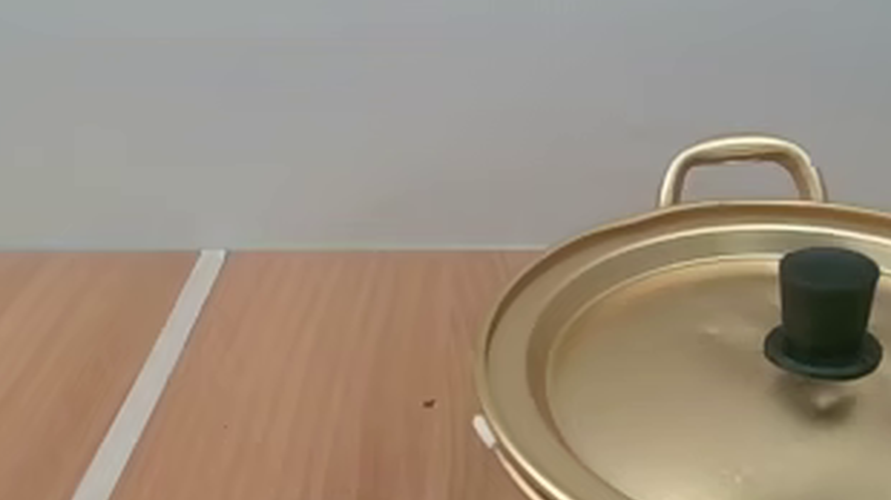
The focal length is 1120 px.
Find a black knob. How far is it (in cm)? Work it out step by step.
Location: (823, 340)
Edges: (823, 248), (823, 377)
Size in pixels = 377 - 248 = 129 px
Real size ≈ 3.1 cm
Distance from the camera = focal length * real size / size in pixels = 1120 * 3.1 / 129 = 26.9 cm
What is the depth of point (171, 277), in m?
0.49
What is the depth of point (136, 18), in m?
0.45
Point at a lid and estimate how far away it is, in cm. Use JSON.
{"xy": [791, 403], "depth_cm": 25.8}
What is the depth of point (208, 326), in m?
0.45
